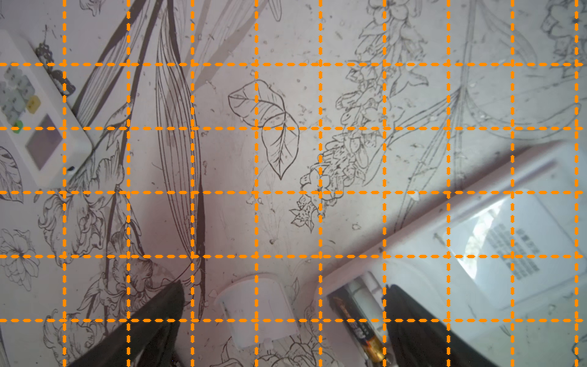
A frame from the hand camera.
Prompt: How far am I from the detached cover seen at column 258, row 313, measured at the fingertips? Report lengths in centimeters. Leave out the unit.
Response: 5.9

